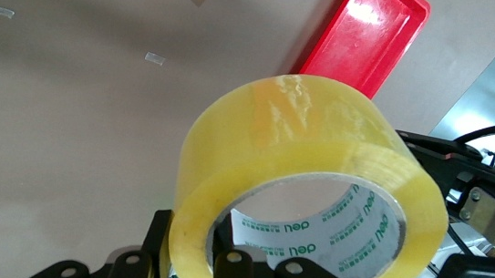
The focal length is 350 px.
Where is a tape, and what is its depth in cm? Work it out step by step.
Location: (304, 131)
Endpoints: (177, 187), (438, 188)
Apparent size = √((438 - 177)² + (188 - 187)²) = 261 px
Actual size ≈ 9.5 cm
Depth = focal length · actual size / apparent size = 350 · 9.5 / 261 = 12.7 cm
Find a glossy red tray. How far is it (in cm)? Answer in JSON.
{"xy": [381, 15], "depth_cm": 71.9}
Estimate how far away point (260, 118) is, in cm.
12.7
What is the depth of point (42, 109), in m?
0.49
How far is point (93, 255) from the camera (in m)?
0.72
